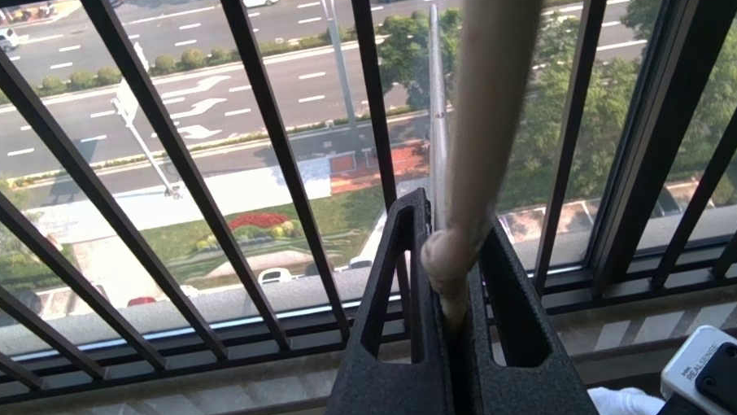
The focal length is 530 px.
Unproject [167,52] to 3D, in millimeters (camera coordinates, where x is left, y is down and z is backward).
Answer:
(190, -147, -524)

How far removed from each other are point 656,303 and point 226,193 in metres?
0.751

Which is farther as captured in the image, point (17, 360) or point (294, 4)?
point (17, 360)

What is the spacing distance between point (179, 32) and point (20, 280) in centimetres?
48.2

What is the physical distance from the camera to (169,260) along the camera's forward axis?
76.5cm

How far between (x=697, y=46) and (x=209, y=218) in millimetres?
574

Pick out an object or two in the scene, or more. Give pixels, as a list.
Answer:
- hanger (494,91)

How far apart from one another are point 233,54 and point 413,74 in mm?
183

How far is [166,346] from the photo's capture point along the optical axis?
90.0cm

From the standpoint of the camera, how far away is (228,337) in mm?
894

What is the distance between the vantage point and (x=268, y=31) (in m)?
0.513

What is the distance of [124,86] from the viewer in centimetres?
55.0

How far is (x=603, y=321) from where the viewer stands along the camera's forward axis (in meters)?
0.921

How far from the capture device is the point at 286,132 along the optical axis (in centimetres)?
59.5

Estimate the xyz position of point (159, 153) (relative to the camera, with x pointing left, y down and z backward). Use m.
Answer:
(0.236, -0.061, -0.620)

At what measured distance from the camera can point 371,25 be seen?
0.497 m
